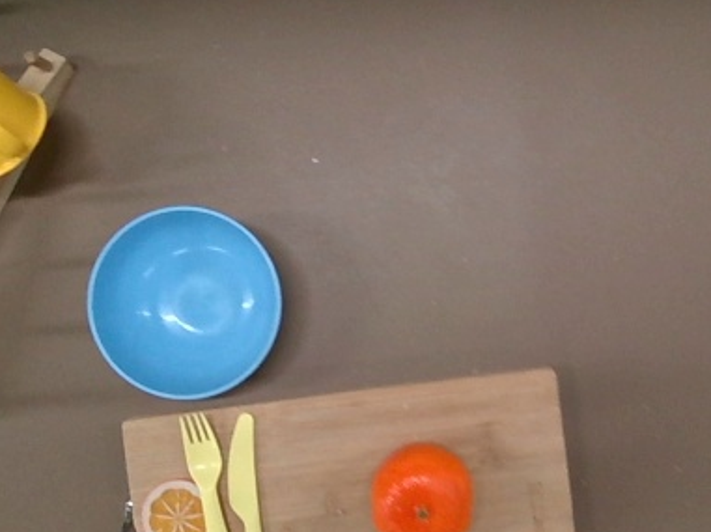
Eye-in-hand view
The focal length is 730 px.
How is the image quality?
Slightly soft and grainy, dim lighting
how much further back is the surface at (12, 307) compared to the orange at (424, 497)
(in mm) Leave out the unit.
101
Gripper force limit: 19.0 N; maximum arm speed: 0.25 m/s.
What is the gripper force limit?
The gripper force limit is 19.0 N.
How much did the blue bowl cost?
The photo can't show what the bowl cost, so I can't tell.
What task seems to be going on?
It looks like a tabletop pick-and-place task with toy-like tableware and fruit.
